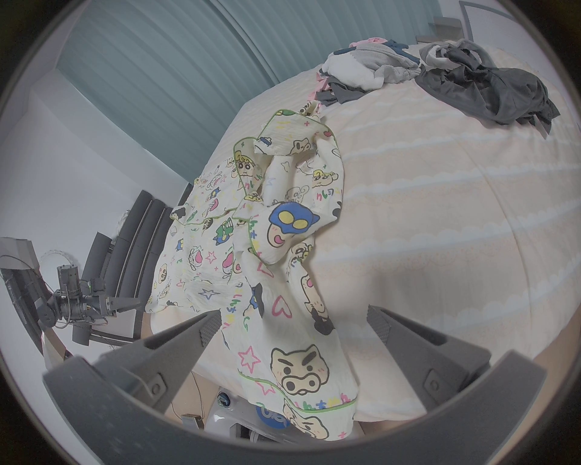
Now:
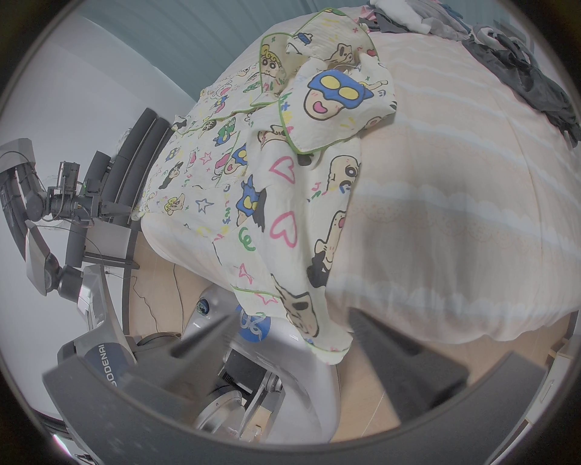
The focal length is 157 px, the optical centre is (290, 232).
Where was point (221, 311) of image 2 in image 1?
[242, 403]
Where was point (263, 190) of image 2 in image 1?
moved
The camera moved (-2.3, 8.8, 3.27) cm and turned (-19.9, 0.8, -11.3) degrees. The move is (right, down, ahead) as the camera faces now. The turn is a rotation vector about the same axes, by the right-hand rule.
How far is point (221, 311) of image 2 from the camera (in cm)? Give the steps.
In image 1: (242, 403)
Lens distortion: too large to triangulate
Estimated depth ≈ 35.6 cm
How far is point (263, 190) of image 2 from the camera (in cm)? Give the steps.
In image 1: it moved, so can't triangulate
Estimated depth ≈ 10.6 cm
